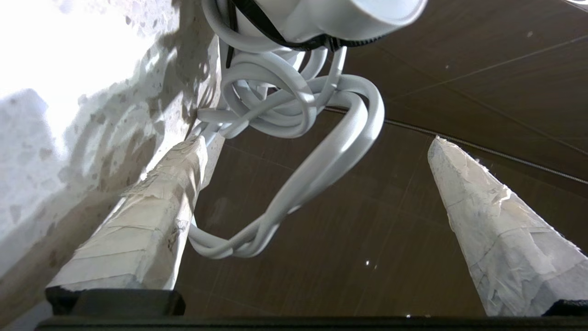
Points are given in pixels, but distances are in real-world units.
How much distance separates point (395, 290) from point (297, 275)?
0.337 m

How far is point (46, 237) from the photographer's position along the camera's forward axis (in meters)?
0.075

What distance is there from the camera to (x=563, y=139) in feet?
1.938

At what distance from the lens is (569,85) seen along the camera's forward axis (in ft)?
1.308

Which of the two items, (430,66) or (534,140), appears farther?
(534,140)

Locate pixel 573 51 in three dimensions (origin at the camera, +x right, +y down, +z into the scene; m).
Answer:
(0.315, -0.130, 0.331)

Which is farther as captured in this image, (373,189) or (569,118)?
(373,189)

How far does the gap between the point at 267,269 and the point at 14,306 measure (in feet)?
3.075

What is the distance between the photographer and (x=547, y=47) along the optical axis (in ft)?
1.113

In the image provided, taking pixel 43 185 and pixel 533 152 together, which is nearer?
pixel 43 185

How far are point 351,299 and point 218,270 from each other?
450 mm

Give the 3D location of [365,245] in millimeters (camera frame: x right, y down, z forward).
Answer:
(234, 258, 982)

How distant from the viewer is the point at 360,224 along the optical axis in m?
0.977

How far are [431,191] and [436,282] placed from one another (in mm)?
321

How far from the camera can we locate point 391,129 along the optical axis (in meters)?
0.962

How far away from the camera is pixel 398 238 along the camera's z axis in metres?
0.987

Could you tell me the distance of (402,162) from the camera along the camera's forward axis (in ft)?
3.187
